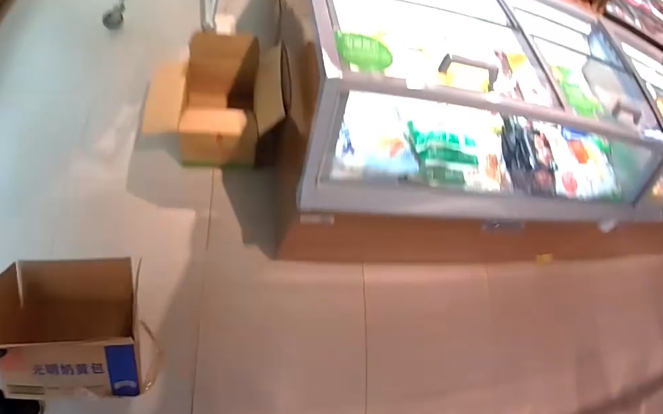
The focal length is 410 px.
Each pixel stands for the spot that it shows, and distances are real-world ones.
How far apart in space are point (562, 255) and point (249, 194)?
1.505 metres

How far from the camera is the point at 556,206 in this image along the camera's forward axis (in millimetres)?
1404

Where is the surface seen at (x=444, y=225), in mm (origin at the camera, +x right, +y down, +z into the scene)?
(387, 65, 1368)

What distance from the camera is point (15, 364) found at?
2.462ft

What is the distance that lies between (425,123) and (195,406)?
44.22 inches

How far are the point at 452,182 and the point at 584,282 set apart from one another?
4.620 ft

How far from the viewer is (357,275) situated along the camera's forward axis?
1.528 m

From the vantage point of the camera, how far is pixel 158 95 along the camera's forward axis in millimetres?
1425

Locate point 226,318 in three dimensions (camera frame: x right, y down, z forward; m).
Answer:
(-0.347, 0.389, 1.357)

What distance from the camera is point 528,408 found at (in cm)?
172.0

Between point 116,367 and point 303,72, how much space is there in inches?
46.62

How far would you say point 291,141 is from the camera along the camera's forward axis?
1.432 meters

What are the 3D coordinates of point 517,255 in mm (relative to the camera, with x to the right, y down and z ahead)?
(833, 215, 1676)

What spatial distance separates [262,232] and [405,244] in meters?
0.511

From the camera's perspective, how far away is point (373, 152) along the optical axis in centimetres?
107.8

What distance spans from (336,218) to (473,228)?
550mm

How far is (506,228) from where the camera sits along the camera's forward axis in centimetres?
146.7

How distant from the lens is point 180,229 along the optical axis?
1.437 m
